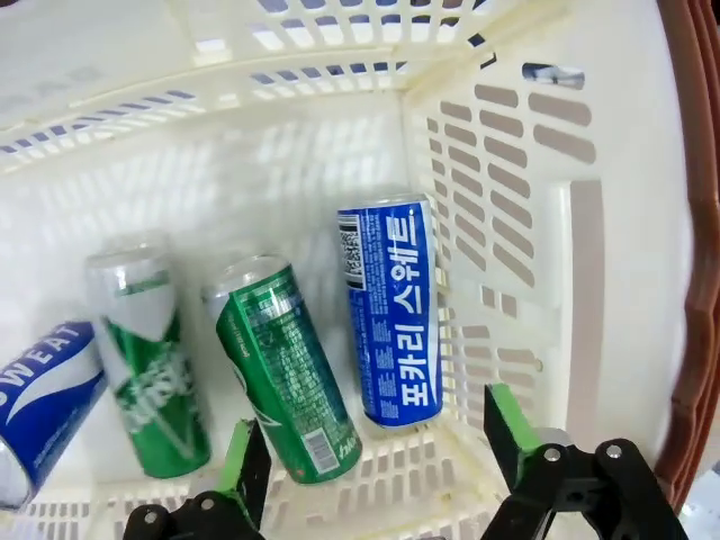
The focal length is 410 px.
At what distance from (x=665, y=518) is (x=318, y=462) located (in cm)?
18.4

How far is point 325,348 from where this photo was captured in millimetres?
256

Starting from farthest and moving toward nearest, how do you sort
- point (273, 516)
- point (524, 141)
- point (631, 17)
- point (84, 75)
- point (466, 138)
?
point (273, 516)
point (466, 138)
point (524, 141)
point (84, 75)
point (631, 17)

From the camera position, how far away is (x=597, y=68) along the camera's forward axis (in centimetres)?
9.1

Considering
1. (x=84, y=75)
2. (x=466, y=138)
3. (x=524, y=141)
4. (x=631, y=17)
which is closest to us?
(x=631, y=17)

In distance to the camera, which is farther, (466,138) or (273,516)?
(273,516)

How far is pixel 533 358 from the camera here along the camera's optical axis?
0.16m

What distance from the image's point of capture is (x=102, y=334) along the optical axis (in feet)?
0.61

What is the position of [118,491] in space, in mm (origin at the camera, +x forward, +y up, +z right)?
(236, -155, -172)

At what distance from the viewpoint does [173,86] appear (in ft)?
0.48

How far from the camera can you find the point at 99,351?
195 mm

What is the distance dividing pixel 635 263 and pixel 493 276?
8.0cm

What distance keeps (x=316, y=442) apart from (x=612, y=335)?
16.4cm

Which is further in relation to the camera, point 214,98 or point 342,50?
point 214,98

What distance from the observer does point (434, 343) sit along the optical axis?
217mm

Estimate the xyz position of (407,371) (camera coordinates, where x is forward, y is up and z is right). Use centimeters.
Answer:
(21.5, -5.0, 2.9)

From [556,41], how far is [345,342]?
0.678ft

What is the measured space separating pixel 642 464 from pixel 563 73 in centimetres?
11.8

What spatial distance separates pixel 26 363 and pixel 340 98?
0.23m

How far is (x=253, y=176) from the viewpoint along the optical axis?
225mm

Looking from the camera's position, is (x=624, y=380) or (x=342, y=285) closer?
(x=624, y=380)

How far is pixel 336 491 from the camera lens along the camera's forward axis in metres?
0.24

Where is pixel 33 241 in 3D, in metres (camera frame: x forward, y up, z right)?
(0.198, 0.023, -0.199)
